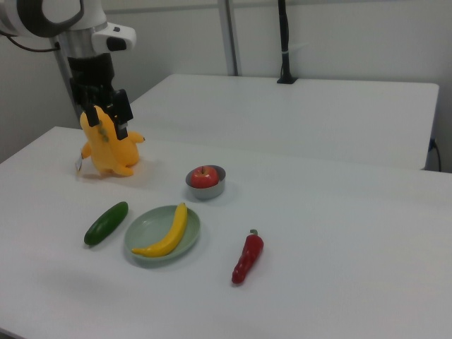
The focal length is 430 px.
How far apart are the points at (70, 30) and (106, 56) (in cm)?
7.7
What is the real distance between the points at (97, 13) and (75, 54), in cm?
7.9
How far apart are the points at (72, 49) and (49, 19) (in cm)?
10.1
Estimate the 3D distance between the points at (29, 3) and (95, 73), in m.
0.176
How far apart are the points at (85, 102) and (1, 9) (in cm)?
24.5
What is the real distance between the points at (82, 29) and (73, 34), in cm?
1.7
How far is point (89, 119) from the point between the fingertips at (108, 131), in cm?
4.9
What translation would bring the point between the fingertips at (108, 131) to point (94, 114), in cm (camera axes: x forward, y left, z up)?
1.3, 3.1, 3.7
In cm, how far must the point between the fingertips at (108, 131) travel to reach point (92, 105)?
6.3
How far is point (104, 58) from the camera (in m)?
0.762
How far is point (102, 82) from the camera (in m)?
0.774
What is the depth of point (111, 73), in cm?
78.8
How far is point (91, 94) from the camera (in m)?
0.815
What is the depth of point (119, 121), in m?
0.793
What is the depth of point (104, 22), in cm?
73.6
